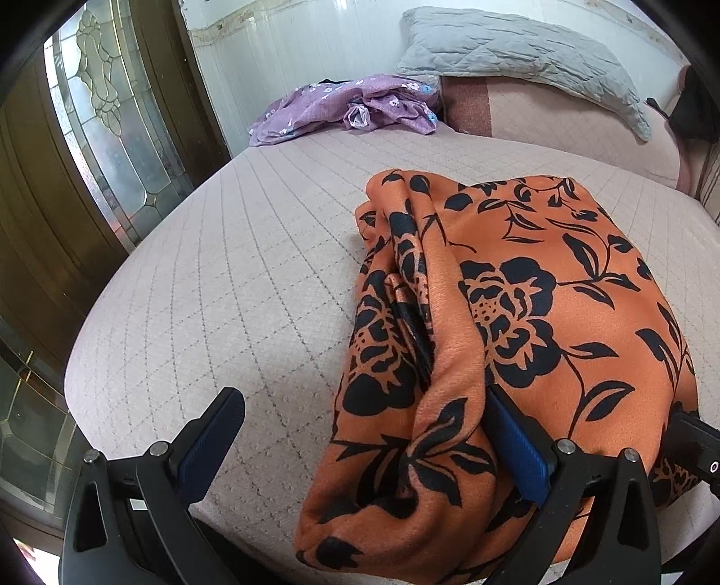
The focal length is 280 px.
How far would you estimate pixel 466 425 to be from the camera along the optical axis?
7.5 centimetres

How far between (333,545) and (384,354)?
0.243ft

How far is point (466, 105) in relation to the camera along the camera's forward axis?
0.467 meters

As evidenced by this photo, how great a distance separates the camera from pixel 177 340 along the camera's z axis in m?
0.204

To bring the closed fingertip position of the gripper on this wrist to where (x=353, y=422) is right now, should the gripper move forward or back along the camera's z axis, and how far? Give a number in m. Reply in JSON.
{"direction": "back", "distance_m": 0.037}

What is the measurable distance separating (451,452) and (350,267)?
177 millimetres

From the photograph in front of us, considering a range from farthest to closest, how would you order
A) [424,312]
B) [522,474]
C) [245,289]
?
1. [245,289]
2. [424,312]
3. [522,474]

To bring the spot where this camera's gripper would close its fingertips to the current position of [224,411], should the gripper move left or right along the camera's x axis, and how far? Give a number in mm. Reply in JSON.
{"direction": "left", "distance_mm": 54}

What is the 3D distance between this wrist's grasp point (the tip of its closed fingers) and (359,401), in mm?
32

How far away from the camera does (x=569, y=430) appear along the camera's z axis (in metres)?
0.078

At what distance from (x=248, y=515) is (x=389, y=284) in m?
0.149

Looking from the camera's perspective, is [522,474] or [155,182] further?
[155,182]

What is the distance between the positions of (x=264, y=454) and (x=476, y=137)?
2.005 ft

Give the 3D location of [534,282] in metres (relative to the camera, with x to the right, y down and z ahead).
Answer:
(0.085, -0.013, 0.115)

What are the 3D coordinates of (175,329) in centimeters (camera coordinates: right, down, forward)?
(-16.8, 1.9, 21.3)

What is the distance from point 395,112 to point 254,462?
0.570 metres

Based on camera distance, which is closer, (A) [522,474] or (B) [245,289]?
(A) [522,474]

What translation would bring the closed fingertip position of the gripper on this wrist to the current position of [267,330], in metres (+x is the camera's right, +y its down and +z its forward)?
(-0.067, -0.019, 0.066)

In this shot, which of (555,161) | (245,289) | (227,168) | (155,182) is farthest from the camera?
(155,182)

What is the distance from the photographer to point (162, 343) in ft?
0.673

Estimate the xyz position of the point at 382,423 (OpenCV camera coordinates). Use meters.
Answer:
(0.008, 0.041, 0.093)

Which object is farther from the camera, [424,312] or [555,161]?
[555,161]

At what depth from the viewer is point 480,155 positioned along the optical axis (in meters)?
0.372

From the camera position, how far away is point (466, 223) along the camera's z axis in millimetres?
149

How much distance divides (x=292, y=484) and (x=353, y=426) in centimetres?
6.8

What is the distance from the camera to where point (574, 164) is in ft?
1.142

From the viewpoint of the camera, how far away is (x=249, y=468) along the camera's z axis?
0.130 meters
